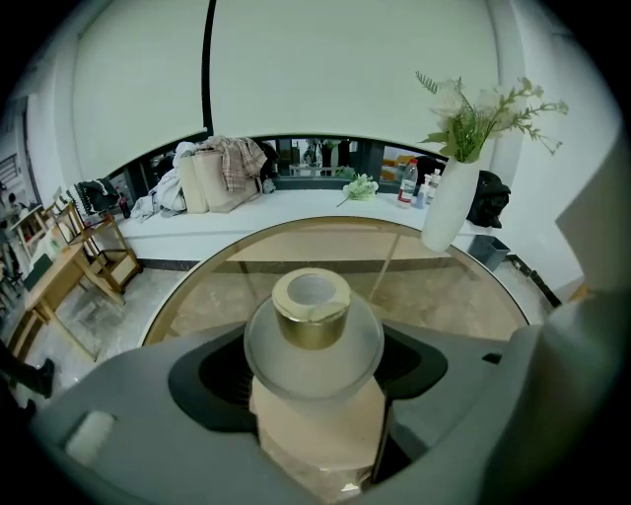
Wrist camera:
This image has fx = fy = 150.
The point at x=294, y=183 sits 0.838m from the camera.
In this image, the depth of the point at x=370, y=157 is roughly 0.693m.
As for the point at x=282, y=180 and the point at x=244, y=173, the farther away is the point at x=282, y=180.
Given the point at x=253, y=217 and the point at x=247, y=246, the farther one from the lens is the point at x=253, y=217.
